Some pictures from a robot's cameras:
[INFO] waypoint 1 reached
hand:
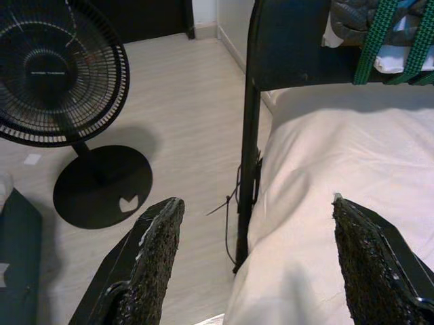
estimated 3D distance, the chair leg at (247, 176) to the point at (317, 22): 0.20 meters
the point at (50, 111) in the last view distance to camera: 0.61 meters
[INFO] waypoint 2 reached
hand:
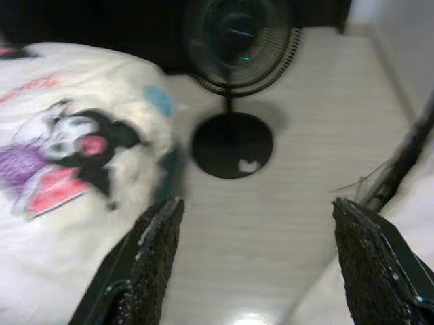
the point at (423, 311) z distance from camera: 0.06 meters
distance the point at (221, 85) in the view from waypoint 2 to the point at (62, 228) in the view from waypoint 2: 0.52 meters
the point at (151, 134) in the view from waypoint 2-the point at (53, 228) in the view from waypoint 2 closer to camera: the point at (53, 228) in the view from waypoint 2
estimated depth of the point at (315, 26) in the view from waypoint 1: 0.28 meters
